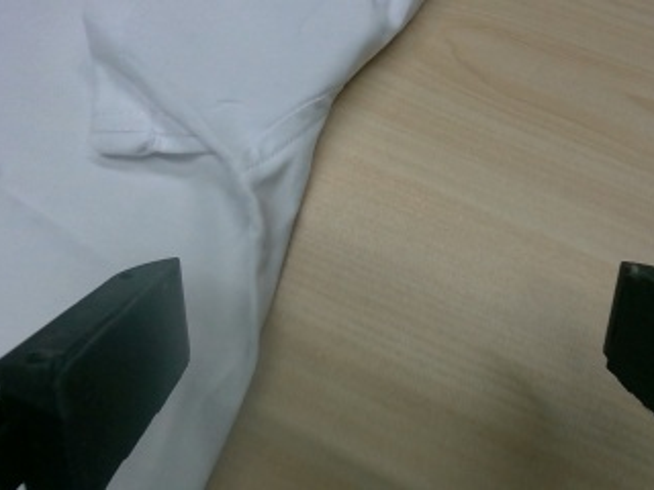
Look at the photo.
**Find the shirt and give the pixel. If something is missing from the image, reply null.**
(x=45, y=174)

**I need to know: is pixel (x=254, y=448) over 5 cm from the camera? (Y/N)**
Y

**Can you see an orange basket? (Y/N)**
N

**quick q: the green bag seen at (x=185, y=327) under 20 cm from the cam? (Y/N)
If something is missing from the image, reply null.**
null

